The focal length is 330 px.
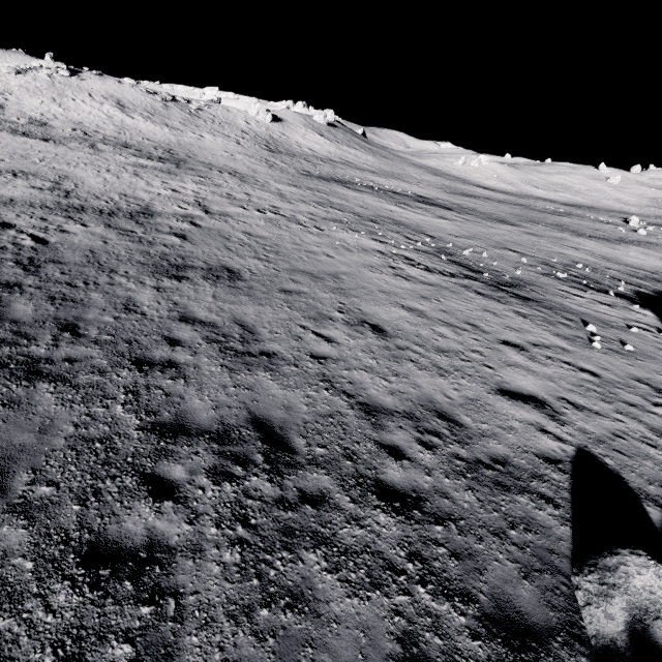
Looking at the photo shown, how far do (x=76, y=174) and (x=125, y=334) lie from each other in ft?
62.8

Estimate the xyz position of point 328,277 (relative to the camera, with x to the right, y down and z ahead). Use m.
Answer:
(-0.11, -2.24, 13.94)

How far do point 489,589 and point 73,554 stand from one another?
547 centimetres

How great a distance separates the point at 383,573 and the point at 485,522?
213cm

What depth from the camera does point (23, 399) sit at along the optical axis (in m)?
5.91

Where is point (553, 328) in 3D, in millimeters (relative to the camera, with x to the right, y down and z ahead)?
(9060, -105, 13453)

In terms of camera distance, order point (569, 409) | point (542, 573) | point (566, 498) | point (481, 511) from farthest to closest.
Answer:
1. point (569, 409)
2. point (566, 498)
3. point (481, 511)
4. point (542, 573)

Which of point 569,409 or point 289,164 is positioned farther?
point 289,164

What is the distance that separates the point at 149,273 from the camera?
37.4ft

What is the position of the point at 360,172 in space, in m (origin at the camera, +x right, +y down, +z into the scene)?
(4.38, -23.56, 49.12)

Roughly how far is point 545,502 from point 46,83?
6329 cm

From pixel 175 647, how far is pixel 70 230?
15.3m

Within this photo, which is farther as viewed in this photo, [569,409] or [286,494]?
[569,409]

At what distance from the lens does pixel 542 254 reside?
990 inches

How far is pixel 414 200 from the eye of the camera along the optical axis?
37.1 m

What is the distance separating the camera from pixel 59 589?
3.74 meters

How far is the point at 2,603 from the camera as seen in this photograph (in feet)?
11.6

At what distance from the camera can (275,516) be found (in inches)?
195

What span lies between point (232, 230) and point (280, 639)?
649 inches

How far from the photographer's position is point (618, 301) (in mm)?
18375

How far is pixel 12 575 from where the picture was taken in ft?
12.4

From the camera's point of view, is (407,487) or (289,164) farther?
(289,164)

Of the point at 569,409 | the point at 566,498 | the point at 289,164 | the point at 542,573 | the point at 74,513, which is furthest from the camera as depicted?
the point at 289,164
